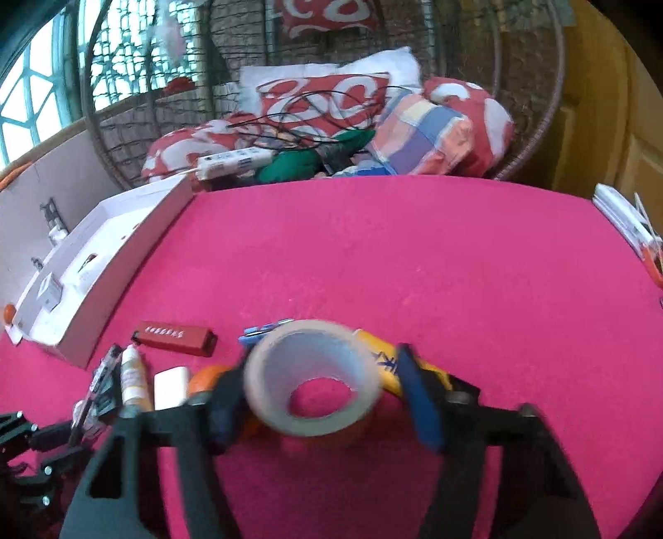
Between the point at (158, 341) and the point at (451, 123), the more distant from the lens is the point at (451, 123).
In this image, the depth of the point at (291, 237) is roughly 23.4 cm.
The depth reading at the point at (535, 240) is 19.1 cm.
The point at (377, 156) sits 41.2 cm from the camera.
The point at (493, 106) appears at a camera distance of 23.4 cm.
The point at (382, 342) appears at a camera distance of 13.6 cm.
